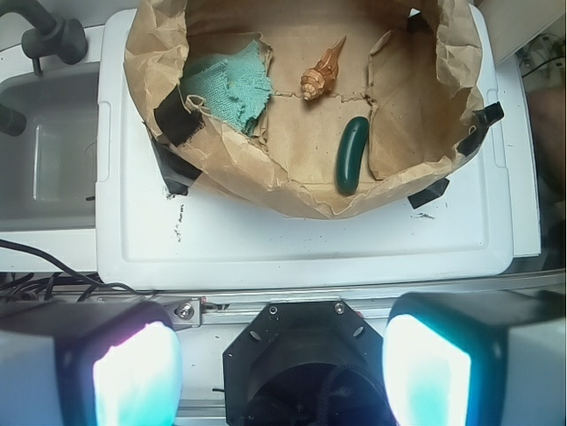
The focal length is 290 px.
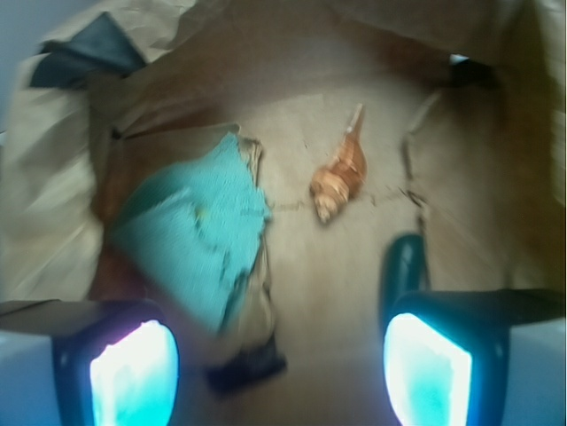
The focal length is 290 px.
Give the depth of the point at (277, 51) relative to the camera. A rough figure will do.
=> About 18cm.
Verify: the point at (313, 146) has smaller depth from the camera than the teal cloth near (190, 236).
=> No.
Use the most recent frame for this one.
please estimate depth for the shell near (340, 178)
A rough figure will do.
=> About 17cm.
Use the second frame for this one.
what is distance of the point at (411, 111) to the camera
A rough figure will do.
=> About 20cm.
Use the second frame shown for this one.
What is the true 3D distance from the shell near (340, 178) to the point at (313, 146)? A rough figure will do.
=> About 4cm.
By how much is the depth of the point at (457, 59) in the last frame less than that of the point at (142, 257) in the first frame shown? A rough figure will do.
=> 10cm.
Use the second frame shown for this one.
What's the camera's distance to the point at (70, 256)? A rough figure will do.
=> About 9cm.
